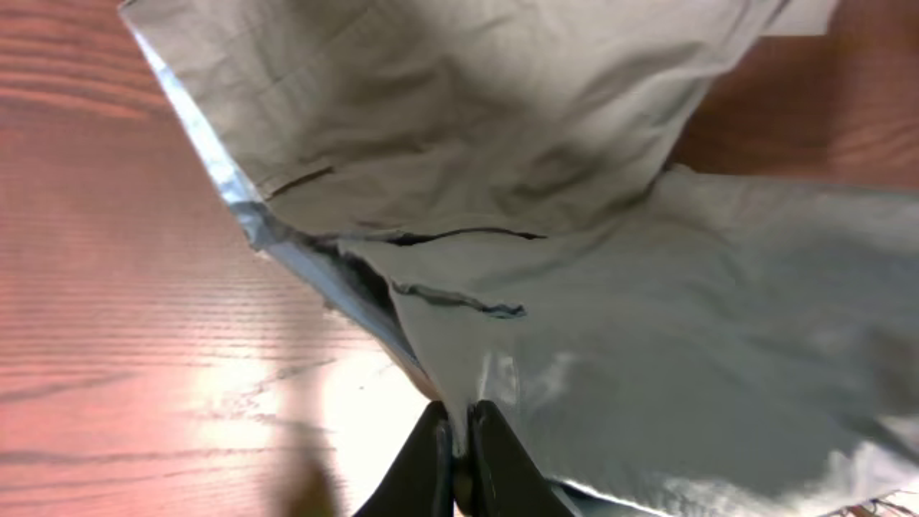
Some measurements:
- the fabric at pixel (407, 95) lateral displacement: 4.0 cm to the left
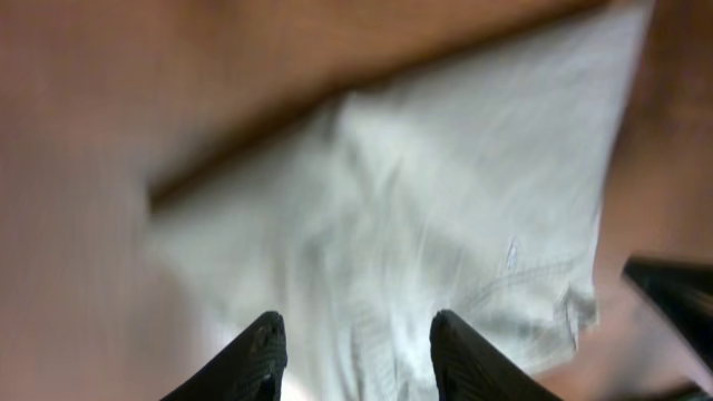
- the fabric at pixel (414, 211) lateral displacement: 3.8 cm to the right
